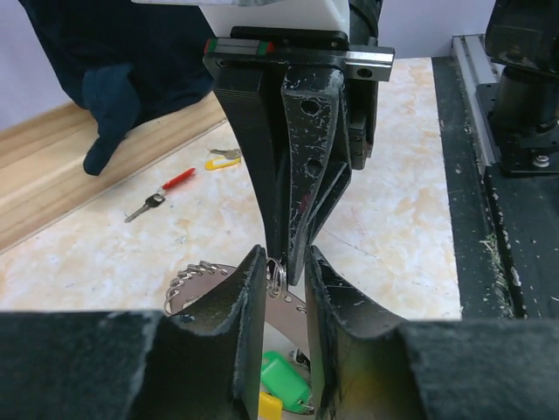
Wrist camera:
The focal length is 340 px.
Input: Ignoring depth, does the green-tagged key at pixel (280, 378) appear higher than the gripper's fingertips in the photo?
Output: no
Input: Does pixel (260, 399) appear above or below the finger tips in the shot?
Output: below
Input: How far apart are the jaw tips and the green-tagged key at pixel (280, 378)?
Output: 12.7 centimeters
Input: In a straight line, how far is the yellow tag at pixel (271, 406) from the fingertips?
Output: 12.4 centimeters
